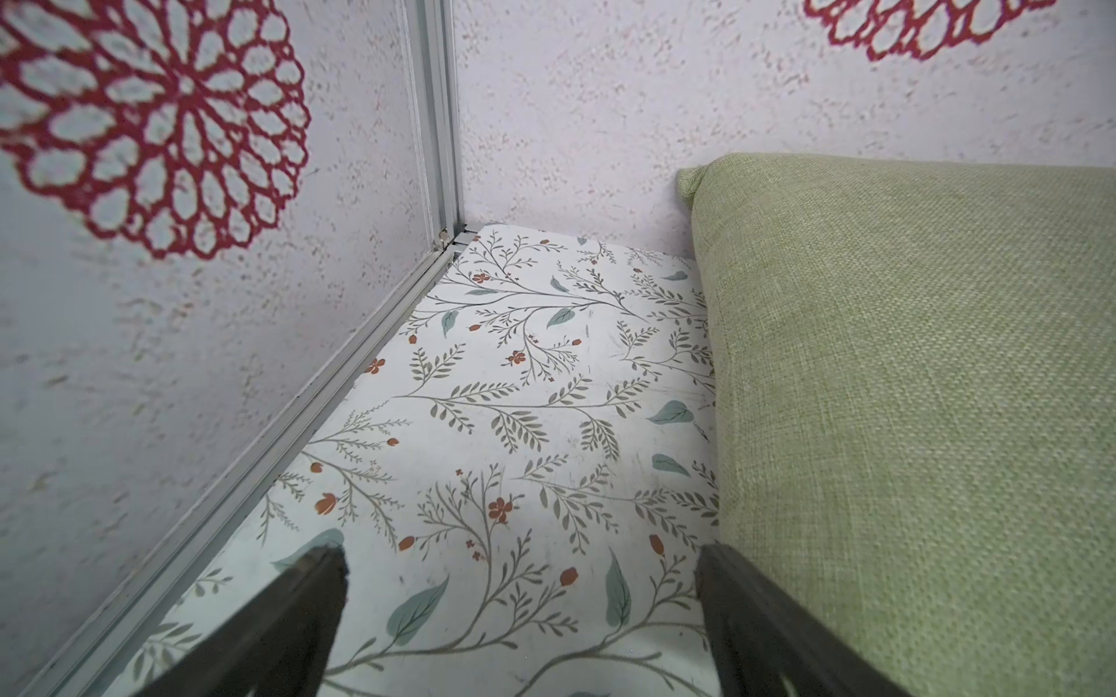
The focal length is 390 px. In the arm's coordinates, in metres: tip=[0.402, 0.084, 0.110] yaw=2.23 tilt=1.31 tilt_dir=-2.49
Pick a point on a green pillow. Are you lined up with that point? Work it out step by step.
Green pillow: pixel (912, 288)
Where the gripper would land, going straight down: (526, 669)
Error right in the picture: about 0.160 m
Error up in the picture: about 0.099 m
Picture right, in the arm's axes = (cos(yaw), sin(yaw)) = (cos(2.23), sin(2.23)) = (-0.612, 0.790)
Picture up, in the arm's axes = (-sin(yaw), cos(yaw)) = (-0.790, -0.612)
Move = error right * picture right + error up * picture up = 0.160 * (-0.612, 0.790) + 0.099 * (-0.790, -0.612) = (-0.176, 0.066) m
New position = tip + move = (0.402, 0.084) + (-0.176, 0.066) = (0.226, 0.150) m
Length of the move = sqrt((-0.176)^2 + 0.066^2) = 0.188 m
Lined up (within 0.02 m)? 0.188 >= 0.02, so no
